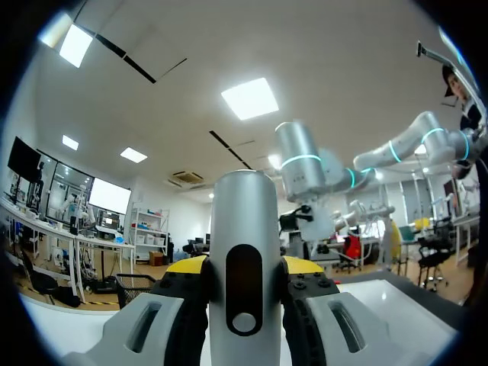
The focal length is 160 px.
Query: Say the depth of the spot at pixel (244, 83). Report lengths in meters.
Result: 1.59
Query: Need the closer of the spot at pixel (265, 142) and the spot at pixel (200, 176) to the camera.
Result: spot at pixel (265, 142)
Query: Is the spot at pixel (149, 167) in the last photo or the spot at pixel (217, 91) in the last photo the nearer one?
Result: spot at pixel (217, 91) in the last photo
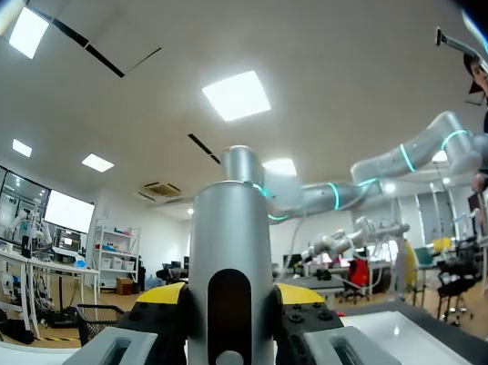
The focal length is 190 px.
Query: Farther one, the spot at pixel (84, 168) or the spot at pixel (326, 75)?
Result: spot at pixel (84, 168)
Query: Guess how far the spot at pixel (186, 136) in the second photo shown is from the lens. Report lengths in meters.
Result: 2.64
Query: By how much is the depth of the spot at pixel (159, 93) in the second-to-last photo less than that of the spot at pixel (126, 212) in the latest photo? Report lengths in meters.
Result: 2.71
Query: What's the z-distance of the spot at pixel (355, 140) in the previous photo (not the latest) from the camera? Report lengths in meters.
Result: 2.51
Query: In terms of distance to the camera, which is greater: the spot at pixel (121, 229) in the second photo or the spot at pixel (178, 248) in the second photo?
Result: spot at pixel (178, 248) in the second photo
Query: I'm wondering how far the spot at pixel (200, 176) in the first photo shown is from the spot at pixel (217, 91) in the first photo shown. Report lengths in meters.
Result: 2.83
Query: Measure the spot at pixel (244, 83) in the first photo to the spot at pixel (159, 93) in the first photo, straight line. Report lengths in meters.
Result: 1.15
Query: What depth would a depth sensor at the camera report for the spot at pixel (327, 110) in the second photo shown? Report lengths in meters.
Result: 2.15
